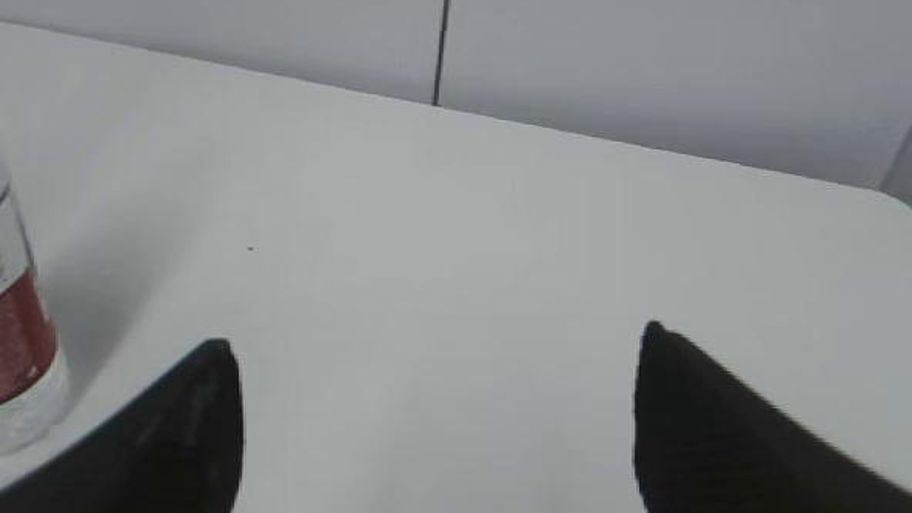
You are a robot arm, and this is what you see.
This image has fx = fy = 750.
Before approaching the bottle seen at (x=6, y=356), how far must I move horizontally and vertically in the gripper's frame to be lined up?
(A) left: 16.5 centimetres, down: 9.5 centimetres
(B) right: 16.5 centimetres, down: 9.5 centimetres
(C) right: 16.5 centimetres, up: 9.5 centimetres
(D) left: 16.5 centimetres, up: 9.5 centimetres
(A) left: 16.5 centimetres, down: 9.5 centimetres
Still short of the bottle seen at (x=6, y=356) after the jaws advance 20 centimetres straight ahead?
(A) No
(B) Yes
(A) No
